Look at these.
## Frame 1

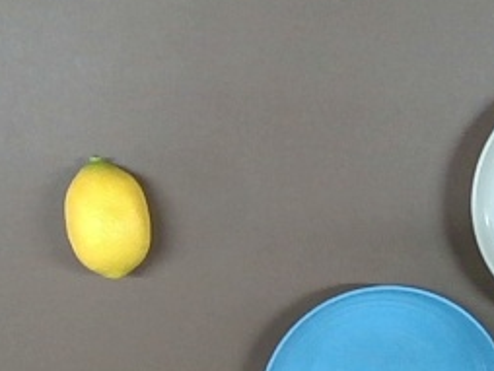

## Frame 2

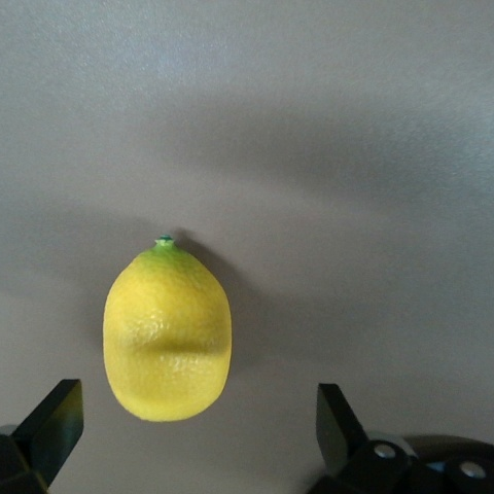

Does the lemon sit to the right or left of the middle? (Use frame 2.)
left
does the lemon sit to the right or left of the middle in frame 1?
left
